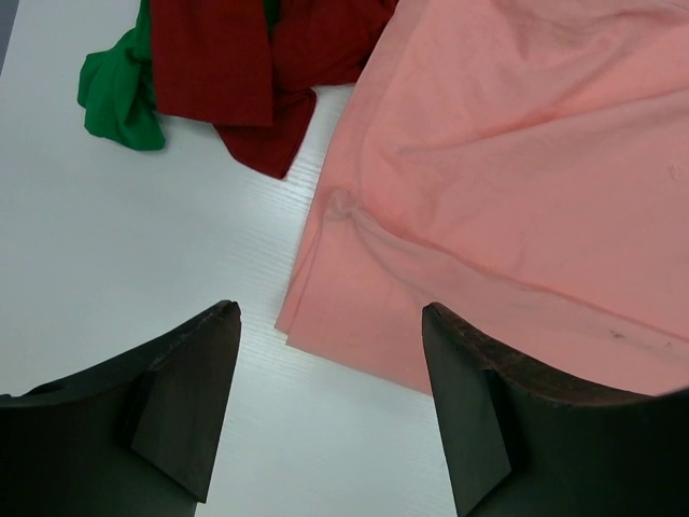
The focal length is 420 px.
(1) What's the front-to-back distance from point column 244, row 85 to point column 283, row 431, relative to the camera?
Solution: 6.4 cm
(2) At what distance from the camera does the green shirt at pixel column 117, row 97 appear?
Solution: 27.8 cm
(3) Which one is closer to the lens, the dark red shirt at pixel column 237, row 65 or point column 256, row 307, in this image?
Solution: the dark red shirt at pixel column 237, row 65
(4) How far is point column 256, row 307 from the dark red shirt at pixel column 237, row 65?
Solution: 17.1 cm
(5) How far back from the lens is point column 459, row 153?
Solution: 30.3 cm
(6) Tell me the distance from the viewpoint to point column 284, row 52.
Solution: 27.0 cm
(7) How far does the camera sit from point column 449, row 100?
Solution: 30.3 cm
